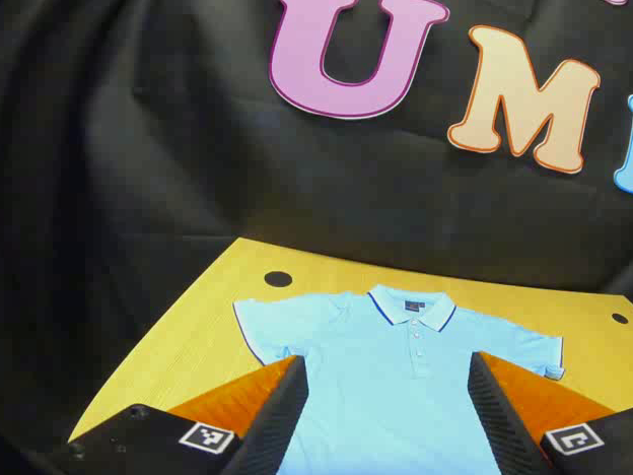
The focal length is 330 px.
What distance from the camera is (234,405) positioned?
0.105 metres

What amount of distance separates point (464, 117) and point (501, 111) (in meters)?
0.078

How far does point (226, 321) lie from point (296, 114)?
0.422 m

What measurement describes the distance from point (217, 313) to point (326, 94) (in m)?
0.456

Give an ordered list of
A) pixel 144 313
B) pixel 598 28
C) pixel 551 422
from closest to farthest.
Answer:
1. pixel 551 422
2. pixel 598 28
3. pixel 144 313

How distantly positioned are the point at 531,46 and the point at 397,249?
1.827ft

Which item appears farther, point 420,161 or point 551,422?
point 420,161

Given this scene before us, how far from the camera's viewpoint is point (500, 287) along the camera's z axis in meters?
0.621

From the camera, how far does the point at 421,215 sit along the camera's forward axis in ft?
2.022

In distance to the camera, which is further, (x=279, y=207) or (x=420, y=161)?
(x=279, y=207)

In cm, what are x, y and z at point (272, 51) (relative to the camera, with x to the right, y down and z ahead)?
(-10.5, -38.7, 51.4)

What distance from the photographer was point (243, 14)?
0.481 meters

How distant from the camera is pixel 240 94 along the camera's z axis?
0.565m

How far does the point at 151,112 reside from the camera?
586 millimetres

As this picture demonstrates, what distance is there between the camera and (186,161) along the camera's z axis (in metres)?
0.631

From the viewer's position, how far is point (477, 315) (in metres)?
0.520

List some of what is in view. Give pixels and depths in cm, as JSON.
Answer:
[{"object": "shirt", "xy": [394, 420], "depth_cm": 31.5}, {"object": "small dark label", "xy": [414, 306], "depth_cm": 53.1}]

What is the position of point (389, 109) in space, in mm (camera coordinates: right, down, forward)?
(121, -262, 530)
